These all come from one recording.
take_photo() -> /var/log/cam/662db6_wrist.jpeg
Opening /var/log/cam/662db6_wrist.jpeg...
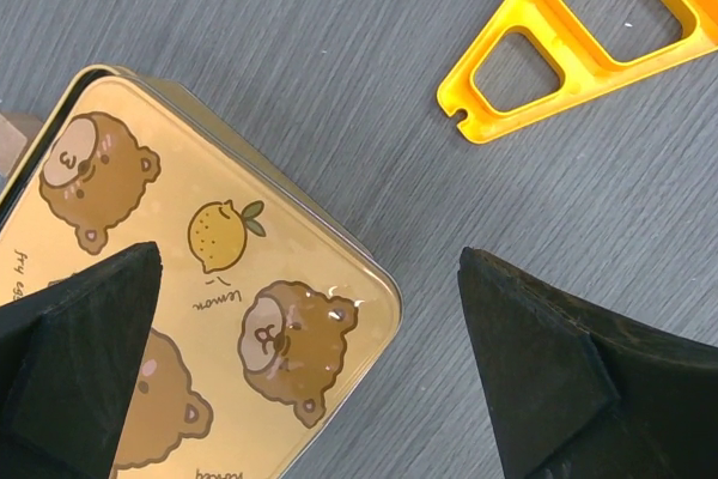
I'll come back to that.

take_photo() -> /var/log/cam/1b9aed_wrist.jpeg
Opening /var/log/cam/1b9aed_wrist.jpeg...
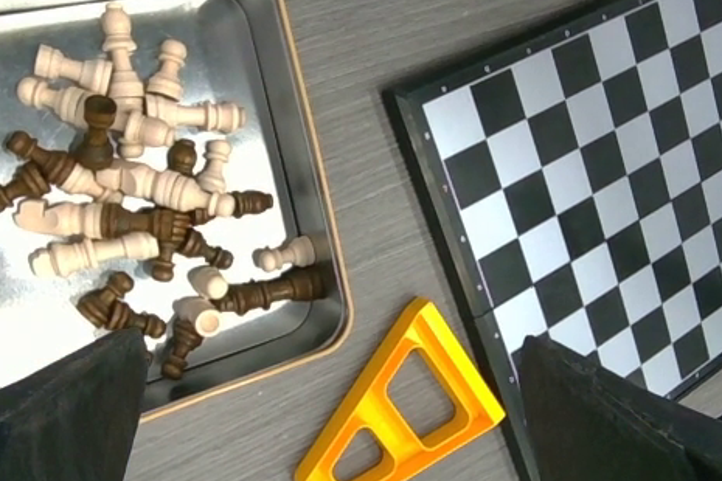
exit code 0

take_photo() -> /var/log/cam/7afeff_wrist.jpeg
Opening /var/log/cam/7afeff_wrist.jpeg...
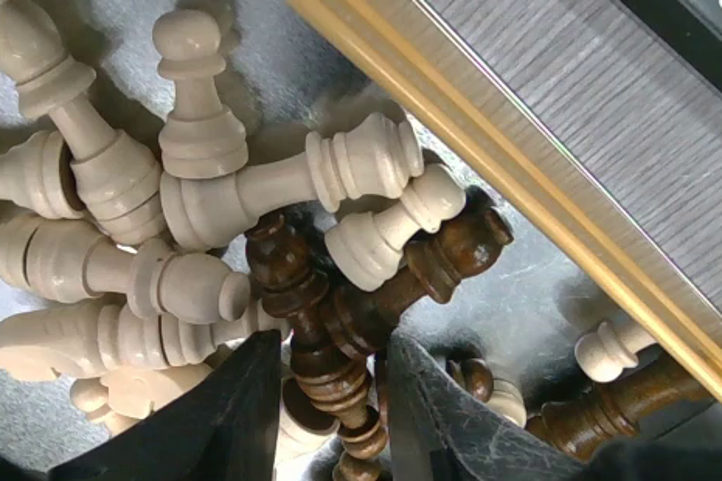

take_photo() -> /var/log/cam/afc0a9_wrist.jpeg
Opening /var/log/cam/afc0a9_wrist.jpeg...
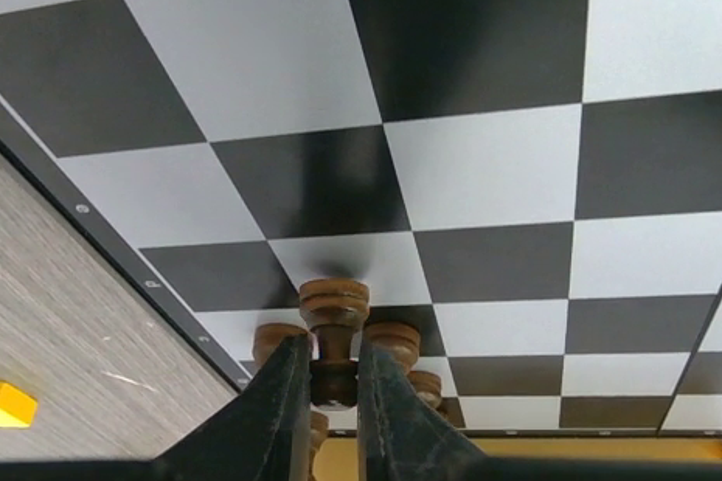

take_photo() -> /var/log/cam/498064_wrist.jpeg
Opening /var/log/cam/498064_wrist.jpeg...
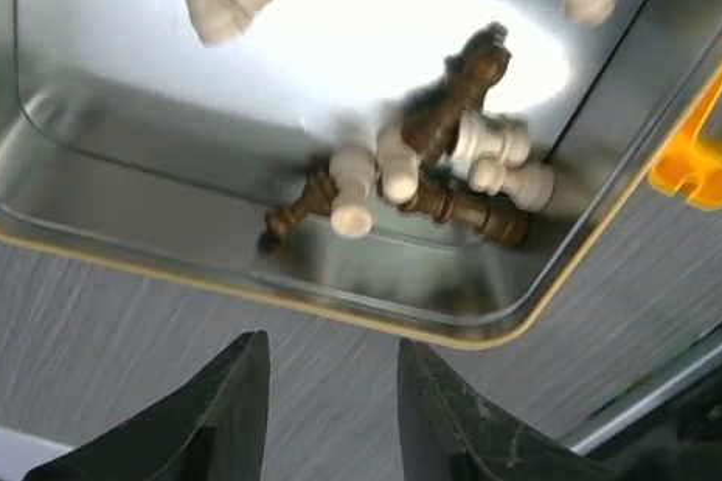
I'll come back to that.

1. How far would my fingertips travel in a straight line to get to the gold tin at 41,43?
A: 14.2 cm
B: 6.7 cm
A
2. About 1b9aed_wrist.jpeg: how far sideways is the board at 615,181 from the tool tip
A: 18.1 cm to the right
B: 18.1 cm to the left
A
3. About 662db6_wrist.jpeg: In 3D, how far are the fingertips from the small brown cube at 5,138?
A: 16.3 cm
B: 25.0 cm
B
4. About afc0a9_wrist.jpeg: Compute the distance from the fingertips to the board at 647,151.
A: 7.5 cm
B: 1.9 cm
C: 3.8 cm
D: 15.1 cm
A
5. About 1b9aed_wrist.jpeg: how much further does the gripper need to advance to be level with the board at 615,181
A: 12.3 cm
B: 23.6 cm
B
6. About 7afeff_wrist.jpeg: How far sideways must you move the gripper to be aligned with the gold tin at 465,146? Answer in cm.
1.7 cm to the right
